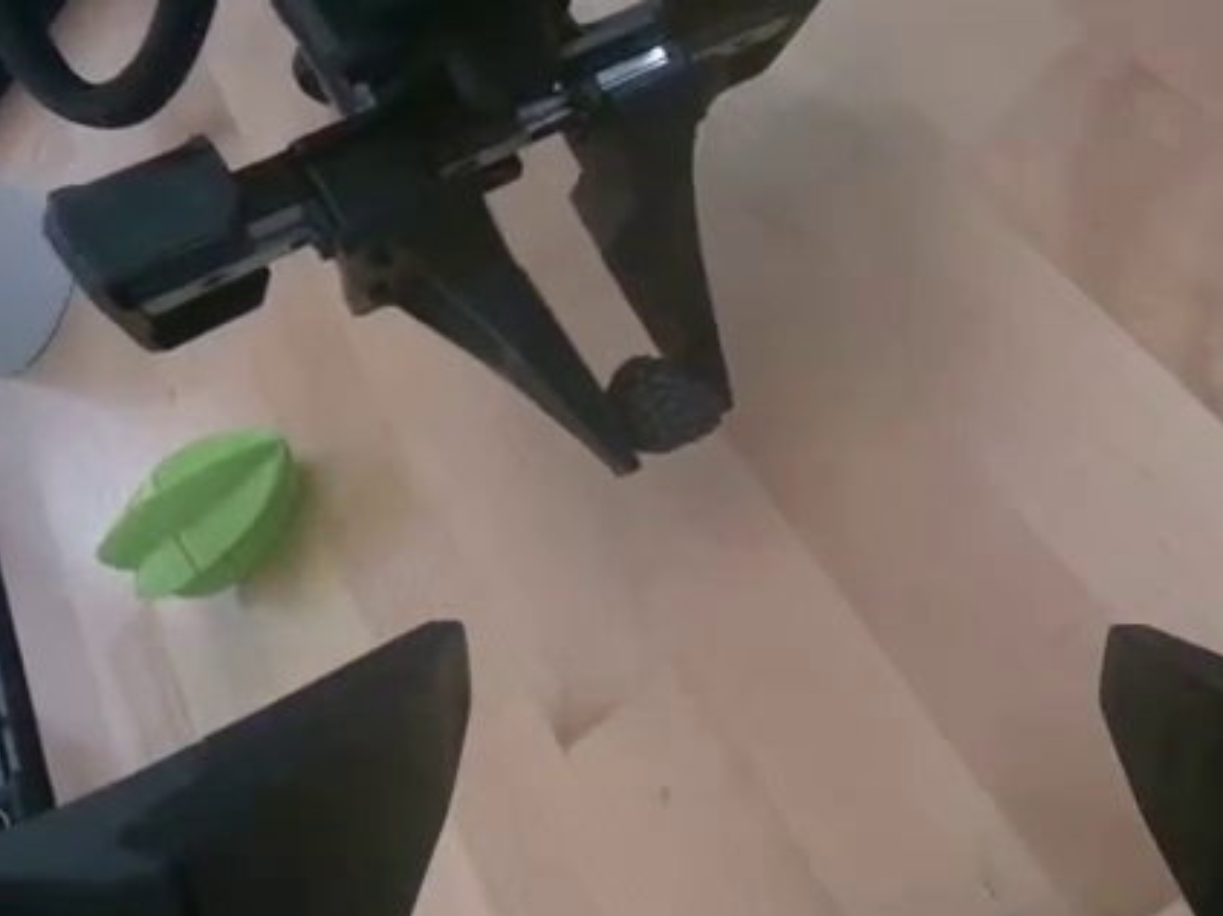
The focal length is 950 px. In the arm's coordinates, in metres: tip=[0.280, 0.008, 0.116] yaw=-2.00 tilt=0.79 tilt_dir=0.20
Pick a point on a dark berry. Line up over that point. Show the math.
Dark berry: at (663, 403)
Where the gripper would land: (1050, 721)
Gap right in the image ~ -0.070 m
Gap up in the image ~ 0.073 m
Image right, in the arm's axes = (cos(yaw), sin(yaw)) = (cos(-2.00), sin(-2.00)) = (-0.416, -0.909)
Image up, in the arm's axes = (-sin(yaw), cos(yaw)) = (0.909, -0.416)
Move = gap right * image right + gap up * image up = -0.070 * (-0.416, -0.909) + 0.073 * (0.909, -0.416) = (0.095, 0.033) m
Goal = tip + move = (0.280, 0.008) + (0.095, 0.033) = (0.375, 0.041) m
Length of the move = sqrt(0.095**2 + 0.033**2) = 0.101 m
Already lined up (within 0.02 m)? 0.101 >= 0.02, so no
